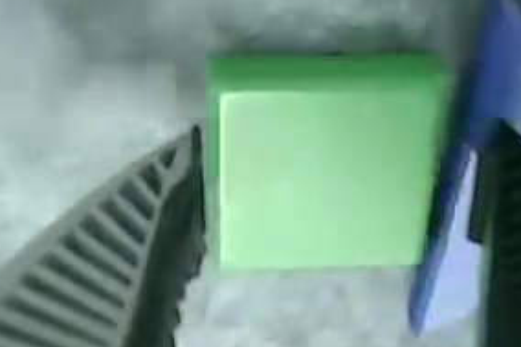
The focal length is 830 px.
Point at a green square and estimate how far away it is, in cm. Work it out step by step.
Pixel: (323, 142)
Endpoints: (208, 162), (435, 162)
Apparent span = 435 - 208 = 227 px
True span ≈ 3.4 cm
Depth = focal length × true span / apparent span = 830 × 3.4 / 227 = 12.4 cm
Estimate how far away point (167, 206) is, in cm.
10.9
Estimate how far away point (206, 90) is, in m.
0.127
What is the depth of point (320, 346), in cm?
15.6
